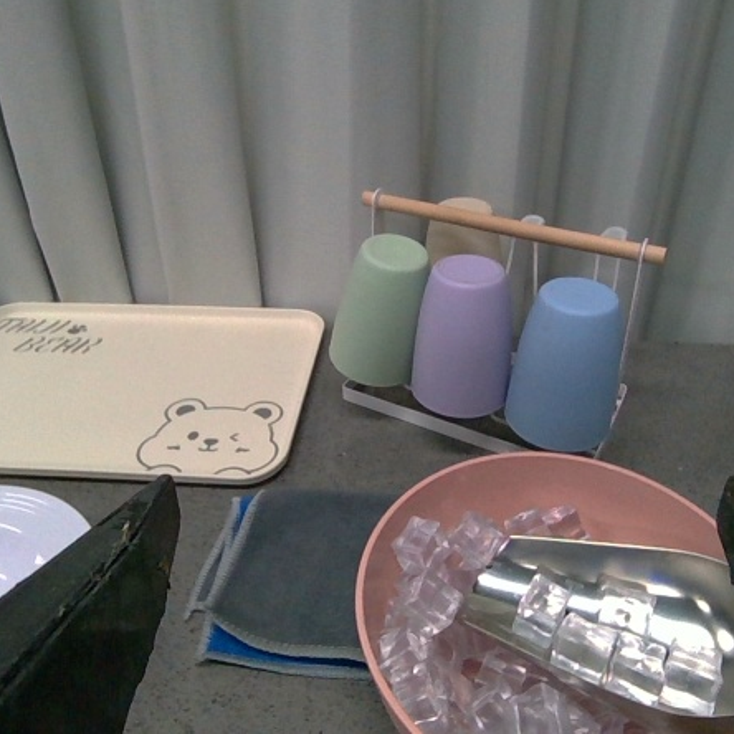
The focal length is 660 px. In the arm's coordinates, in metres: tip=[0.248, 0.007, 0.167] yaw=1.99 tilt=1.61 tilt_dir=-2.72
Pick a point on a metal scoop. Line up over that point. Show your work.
Metal scoop: at (630, 600)
Spot straight below the gripper: below the picture
Offset right in the picture ≈ 0.105 m
Offset up in the picture ≈ 0.143 m
Picture right, in the arm's axes = (cos(yaw), sin(yaw)) = (cos(1.99), sin(1.99)) = (-0.407, 0.913)
Picture up, in the arm's axes = (-sin(yaw), cos(yaw)) = (-0.913, -0.407)
Move = offset right · picture right + offset up · picture up = 0.105 · (-0.407, 0.913) + 0.143 · (-0.913, -0.407) = (-0.173, 0.038) m
Target = tip + move = (0.248, 0.007) + (-0.173, 0.038) = (0.075, 0.045) m
Length of the move = √((-0.173)² + 0.038²) = 0.177 m
Lined up to begin with (within 0.02 m)? 0.177 ≥ 0.02, so no
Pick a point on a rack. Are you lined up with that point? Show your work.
Rack: at (513, 228)
Spot straight below the gripper: below the picture
Offset right in the picture ≈ 0.092 m
Offset up in the picture ≈ 0.428 m
Picture right, in the arm's axes = (cos(yaw), sin(yaw)) = (cos(1.99), sin(1.99)) = (-0.407, 0.913)
Picture up, in the arm's axes = (-sin(yaw), cos(yaw)) = (-0.913, -0.407)
Move = offset right · picture right + offset up · picture up = 0.092 · (-0.407, 0.913) + 0.428 · (-0.913, -0.407) = (-0.428, -0.090) m
Target = tip + move = (0.248, 0.007) + (-0.428, -0.090) = (-0.180, -0.083) m
Length of the move = √((-0.428)² + (-0.090)²) = 0.437 m
Lined up (within 0.02 m)? 0.437 ≥ 0.02, so no
